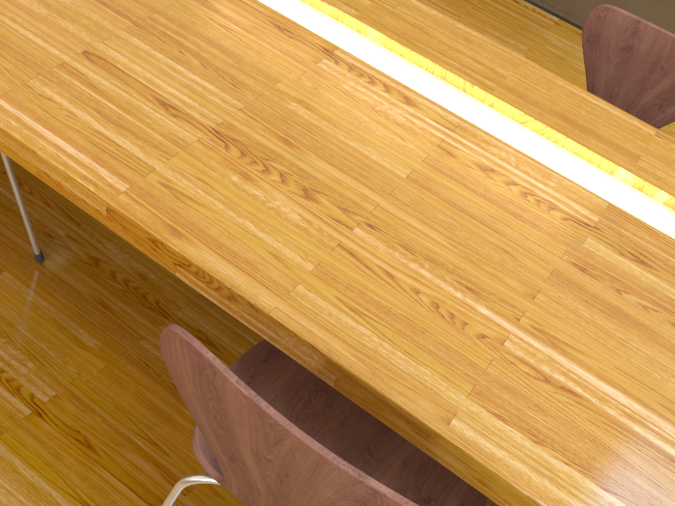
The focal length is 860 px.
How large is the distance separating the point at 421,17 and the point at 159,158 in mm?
615

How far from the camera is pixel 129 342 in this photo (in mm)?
1653

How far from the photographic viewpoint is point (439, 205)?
3.94 ft

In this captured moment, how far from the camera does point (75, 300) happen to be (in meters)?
1.69

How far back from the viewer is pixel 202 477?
1114mm

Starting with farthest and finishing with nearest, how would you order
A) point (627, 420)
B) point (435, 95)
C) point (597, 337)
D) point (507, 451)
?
point (435, 95) > point (597, 337) > point (627, 420) > point (507, 451)

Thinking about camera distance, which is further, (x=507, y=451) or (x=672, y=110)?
(x=672, y=110)

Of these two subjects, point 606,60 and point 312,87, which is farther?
point 606,60

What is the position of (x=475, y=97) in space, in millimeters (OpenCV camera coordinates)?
(229, -260, 1422)

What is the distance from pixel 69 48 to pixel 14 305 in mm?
613

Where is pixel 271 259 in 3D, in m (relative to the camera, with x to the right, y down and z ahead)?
(-0.08, 0.01, 1.07)

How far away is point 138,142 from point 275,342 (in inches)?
13.5

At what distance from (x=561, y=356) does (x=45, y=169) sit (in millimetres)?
700

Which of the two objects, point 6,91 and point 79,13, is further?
point 79,13

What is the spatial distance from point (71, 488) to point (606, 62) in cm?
166

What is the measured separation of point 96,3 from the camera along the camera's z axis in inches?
52.6

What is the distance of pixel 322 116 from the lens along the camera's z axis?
4.17 ft

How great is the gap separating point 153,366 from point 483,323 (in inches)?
30.7

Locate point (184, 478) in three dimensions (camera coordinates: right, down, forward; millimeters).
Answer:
(-199, 293, 1122)

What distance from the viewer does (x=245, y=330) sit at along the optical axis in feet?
5.68

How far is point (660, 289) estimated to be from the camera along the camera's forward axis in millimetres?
1184

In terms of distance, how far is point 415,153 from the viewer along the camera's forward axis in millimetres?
1262

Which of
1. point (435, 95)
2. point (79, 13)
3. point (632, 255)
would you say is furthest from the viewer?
point (435, 95)
